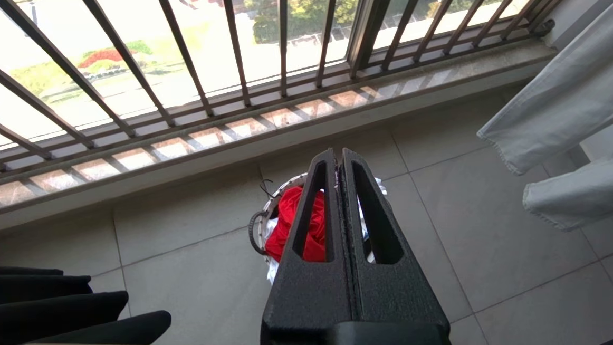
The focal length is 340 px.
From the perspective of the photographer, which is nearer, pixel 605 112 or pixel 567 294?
pixel 605 112

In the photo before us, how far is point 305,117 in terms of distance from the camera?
1283mm

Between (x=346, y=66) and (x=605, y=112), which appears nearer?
(x=605, y=112)

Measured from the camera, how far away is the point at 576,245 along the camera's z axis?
1.44 metres

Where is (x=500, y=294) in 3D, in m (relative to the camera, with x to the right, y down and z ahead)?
(0.770, 0.482, 1.349)

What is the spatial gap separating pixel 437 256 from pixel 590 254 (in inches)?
26.33

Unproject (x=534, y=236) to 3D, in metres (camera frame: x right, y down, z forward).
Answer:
(0.961, 0.268, 1.438)

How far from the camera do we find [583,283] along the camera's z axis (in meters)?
1.39

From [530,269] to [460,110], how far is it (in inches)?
29.45

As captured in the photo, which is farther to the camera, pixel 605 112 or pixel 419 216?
pixel 419 216

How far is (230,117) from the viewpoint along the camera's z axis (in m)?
1.23

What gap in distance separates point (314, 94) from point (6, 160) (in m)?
1.02

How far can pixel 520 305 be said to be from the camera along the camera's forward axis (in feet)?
4.39

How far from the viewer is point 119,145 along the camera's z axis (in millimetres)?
1129

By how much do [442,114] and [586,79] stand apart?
32.60 inches

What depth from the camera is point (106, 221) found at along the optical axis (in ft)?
4.32

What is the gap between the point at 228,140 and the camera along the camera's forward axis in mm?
1218

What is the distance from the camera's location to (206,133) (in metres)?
1.22

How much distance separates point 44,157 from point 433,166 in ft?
4.77

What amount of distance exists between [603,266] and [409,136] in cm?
96.4

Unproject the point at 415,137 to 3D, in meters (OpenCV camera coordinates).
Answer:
(0.488, -0.157, 1.546)
